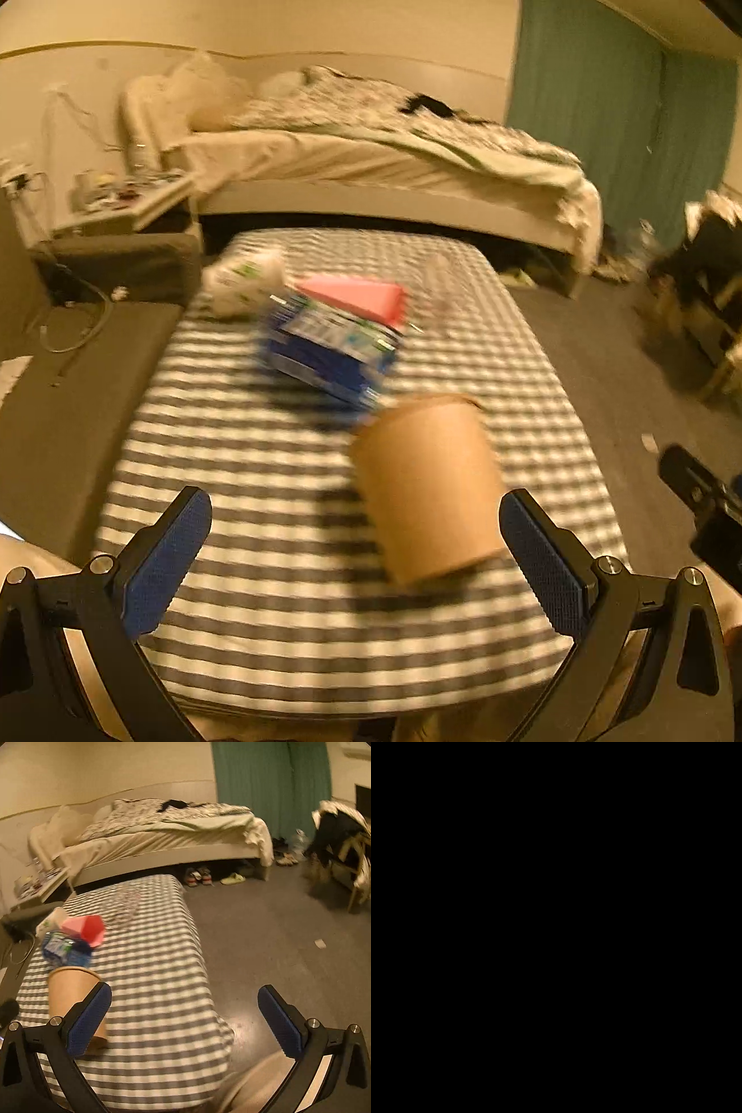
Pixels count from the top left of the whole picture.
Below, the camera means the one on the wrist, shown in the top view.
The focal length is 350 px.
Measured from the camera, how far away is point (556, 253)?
164.8 centimetres

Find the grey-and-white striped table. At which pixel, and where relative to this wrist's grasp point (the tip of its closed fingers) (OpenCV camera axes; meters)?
(265,599), offset (-0.053, 0.088, 0.036)

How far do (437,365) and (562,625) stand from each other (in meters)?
0.27

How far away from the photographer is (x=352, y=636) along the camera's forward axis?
0.509 ft

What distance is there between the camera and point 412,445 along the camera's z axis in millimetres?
167

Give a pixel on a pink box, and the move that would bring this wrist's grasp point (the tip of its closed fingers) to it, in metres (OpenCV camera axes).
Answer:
(359, 297), offset (-0.003, -0.105, 0.166)

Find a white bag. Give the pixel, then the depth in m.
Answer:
[242, 280], 0.310 m

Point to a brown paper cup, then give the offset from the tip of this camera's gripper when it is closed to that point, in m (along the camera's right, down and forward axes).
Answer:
(428, 488), offset (0.033, 0.012, 0.028)

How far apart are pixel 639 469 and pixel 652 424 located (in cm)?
27.9

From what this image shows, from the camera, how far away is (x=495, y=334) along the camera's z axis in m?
0.37

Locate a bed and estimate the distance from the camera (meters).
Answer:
(367,155), 1.177 meters

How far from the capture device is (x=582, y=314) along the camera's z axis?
1.50m

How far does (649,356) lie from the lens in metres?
1.36

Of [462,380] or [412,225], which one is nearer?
[462,380]

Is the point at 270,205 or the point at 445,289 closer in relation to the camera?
the point at 445,289

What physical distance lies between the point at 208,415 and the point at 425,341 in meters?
0.21

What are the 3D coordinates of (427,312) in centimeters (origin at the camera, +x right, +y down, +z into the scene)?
(6.3, -6.5, 38.7)

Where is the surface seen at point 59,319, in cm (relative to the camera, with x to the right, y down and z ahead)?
(-78.3, -14.7, 62.4)

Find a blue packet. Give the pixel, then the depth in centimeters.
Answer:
(330, 354), 24.0 centimeters

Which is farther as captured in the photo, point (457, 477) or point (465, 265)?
point (465, 265)

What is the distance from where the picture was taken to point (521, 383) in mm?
321

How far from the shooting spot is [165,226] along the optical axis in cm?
108.4

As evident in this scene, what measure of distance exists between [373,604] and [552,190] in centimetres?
157.7
